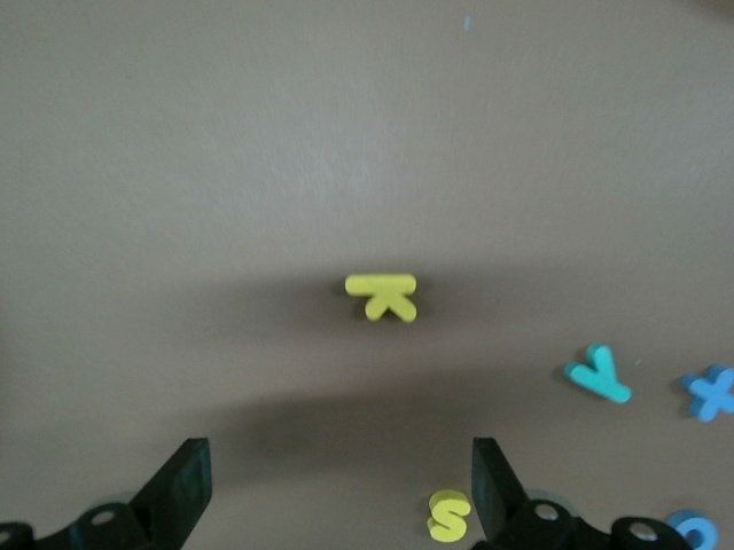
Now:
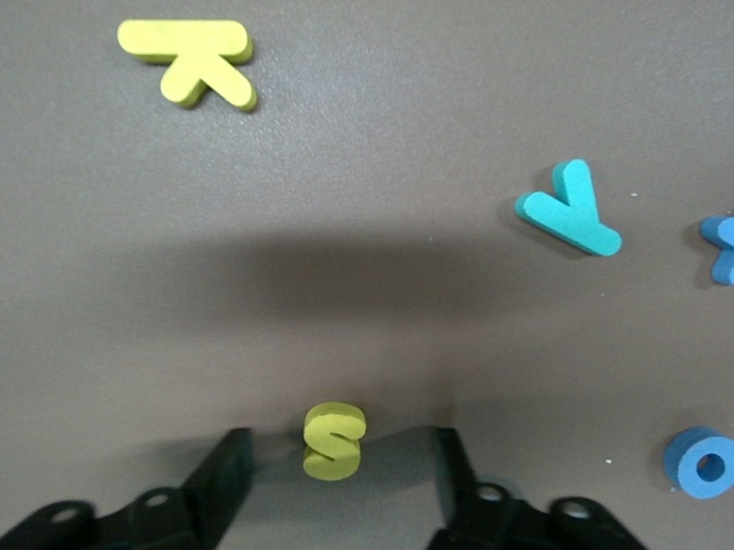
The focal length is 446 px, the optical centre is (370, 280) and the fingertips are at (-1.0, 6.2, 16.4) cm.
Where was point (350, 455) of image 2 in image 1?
[460, 526]
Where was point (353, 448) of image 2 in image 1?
[462, 521]
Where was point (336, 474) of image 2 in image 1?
[450, 538]
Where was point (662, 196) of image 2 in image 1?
[655, 363]
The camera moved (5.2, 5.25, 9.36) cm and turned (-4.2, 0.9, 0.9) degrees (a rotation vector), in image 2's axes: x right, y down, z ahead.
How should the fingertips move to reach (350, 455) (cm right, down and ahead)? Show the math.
Match in image 1: (460, 526)
Lens distortion: small
Without the rotation = (460, 526) rotated by (4.2, -0.9, -0.9) degrees = (453, 483)
Shift in x = 453 - 350 = 103 px
Pixels from centre = 453 - 370 = 83 px
Depth = (focal length * move right - pixels from centre * move ahead) / shift = (446 * 5.2 - 83 * 9.36) / 103 = (2319.2 - 776.88) / 103 = 1542.32 / 103 = 15.0 cm
Right of the camera = (x - centre x) * depth / focal length = (350 - 370) * 15.0 / 446 = -0.7 cm
Down from the camera = (y - centre y) * depth / focal length = (455 - 280) * 15.0 / 446 = 5.9 cm
From the fingertips = (right, down, depth) - fingertips = (-0.7, 5.9, 15.0) - (-1.0, 6.2, 16.4) = (0.3, -0.3, -1.4) cm
Between the fingers? yes
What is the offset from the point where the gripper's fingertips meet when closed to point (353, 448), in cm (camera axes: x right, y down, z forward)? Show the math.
Match in image 1: (462, 521)
Lens distortion: small
Without the rotation = (462, 521) rotated by (4.2, -0.9, -0.9) degrees = (455, 478)
Shift in x = 455 - 353 = 102 px
Pixels from centre = 455 - 370 = 85 px
Depth = (focal length * move right - pixels from centre * move ahead) / shift = (446 * 5.2 - 85 * 9.36) / 102 = (2319.2 - 795.6) / 102 = 1523.6 / 102 = 14.9 cm
Right of the camera = (x - centre x) * depth / focal length = (353 - 370) * 14.9 / 446 = -0.6 cm
Down from the camera = (y - centre y) * depth / focal length = (448 - 280) * 14.9 / 446 = 5.6 cm
From the fingertips = (right, down, depth) - fingertips = (-0.6, 5.6, 14.9) - (-1.0, 6.2, 16.4) = (0.4, -0.6, -1.5) cm
Between the fingers? yes
